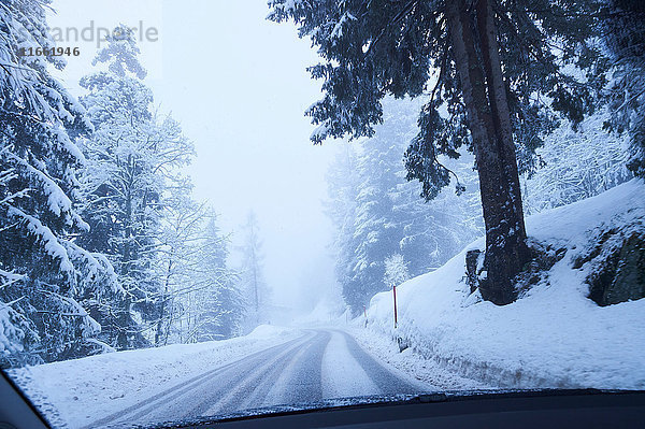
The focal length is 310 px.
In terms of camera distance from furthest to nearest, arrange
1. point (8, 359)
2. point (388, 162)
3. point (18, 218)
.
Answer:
point (388, 162) > point (18, 218) > point (8, 359)

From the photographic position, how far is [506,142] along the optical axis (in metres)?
6.76

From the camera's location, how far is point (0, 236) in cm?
658

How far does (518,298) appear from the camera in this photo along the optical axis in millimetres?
5977

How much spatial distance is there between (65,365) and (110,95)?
11.7 m

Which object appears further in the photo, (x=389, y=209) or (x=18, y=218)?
(x=389, y=209)

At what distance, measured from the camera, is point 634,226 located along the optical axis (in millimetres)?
5180

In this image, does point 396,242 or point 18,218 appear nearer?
point 18,218

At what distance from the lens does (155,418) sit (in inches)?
155

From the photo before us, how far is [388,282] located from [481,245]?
1807 cm

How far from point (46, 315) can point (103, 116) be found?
9.02 m

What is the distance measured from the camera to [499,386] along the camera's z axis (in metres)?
4.14

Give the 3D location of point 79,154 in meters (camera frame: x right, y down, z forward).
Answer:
(-6.09, -1.51, 7.79)

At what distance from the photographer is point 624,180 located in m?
15.8

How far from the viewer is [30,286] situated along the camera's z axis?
779 cm

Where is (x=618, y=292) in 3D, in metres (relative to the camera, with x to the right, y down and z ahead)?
(4.41, 1.17, 4.64)

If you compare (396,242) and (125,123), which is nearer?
(125,123)

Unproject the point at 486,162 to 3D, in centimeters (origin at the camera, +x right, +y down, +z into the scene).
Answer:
(355, -112, 675)

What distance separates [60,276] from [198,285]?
31.9ft

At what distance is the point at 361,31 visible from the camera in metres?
6.68

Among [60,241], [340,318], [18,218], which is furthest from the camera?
[340,318]

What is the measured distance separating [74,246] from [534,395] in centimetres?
1046

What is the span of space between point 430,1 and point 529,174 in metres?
6.33
